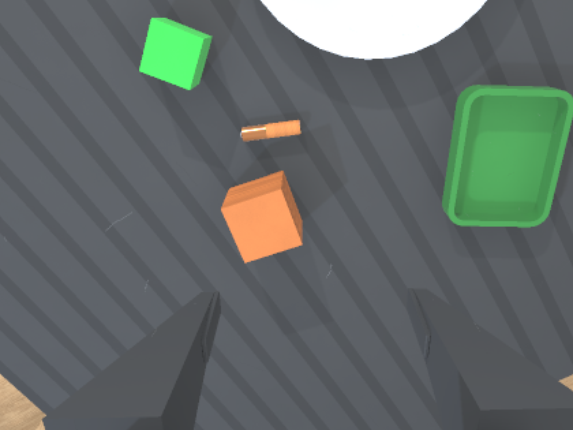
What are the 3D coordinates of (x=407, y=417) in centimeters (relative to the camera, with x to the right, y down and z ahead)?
(12.1, 20.3, 48.0)

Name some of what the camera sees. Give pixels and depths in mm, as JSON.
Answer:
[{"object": "cube", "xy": [175, 52], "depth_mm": 327}, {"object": "tray", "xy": [506, 154], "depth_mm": 376}, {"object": "block", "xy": [263, 217], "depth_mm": 355}, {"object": "battery", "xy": [270, 130], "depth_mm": 368}]

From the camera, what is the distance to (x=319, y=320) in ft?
1.444

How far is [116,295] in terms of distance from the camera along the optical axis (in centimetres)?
43.6

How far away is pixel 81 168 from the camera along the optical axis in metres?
0.394

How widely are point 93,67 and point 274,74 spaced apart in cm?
13.0

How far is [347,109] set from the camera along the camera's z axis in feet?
1.216

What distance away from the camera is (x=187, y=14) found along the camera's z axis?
1.149ft

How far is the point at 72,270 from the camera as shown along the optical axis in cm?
42.8

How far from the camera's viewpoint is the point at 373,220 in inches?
15.86

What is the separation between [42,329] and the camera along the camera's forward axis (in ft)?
1.480

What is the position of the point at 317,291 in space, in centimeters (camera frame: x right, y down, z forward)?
(2.7, 6.8, 42.9)
